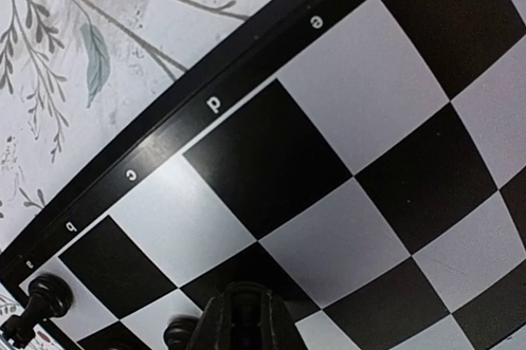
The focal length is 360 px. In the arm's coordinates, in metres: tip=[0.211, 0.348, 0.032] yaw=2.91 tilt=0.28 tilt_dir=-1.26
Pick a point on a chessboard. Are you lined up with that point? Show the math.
Chessboard: pixel (364, 157)
Where the gripper would land: (245, 310)
Error right in the image ≈ 0.031 m
Error up in the image ≈ 0.044 m
Image right, in the arm's axes = (cos(yaw), sin(yaw)) = (cos(2.91), sin(2.91)) = (-0.973, 0.230)
Image up, in the arm's axes = (-sin(yaw), cos(yaw)) = (-0.230, -0.973)
Move = error right × image right + error up × image up = 0.031 × (-0.973, 0.230) + 0.044 × (-0.230, -0.973) = (-0.040, -0.036) m
Goal = tip + move = (0.211, 0.348) + (-0.040, -0.036) = (0.171, 0.312) m
Length of the move = √((-0.040)² + (-0.036)²) = 0.054 m
Lined up (within 0.02 m)? 0.054 ≥ 0.02, so no
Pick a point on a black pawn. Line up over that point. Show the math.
Black pawn: pixel (50, 301)
Where the gripper would land: (245, 310)
Error right in the image ≈ -0.070 m
Error up in the image ≈ -0.011 m (as if seen from straight overhead; perspective puts the point's pixel above the landing spot)
Image right, in the arm's axes = (cos(yaw), sin(yaw)) = (cos(2.91), sin(2.91)) = (-0.973, 0.230)
Image up, in the arm's axes = (-sin(yaw), cos(yaw)) = (-0.230, -0.973)
Move = error right × image right + error up × image up = -0.070 × (-0.973, 0.230) + (-0.011) × (-0.230, -0.973) = (0.071, -0.005) m
Goal = tip + move = (0.211, 0.348) + (0.071, -0.005) = (0.282, 0.343) m
Length of the move = √(0.071² + (-0.005)²) = 0.071 m
Lined up before the move (within 0.02 m)? 0.071 ≥ 0.02, so no
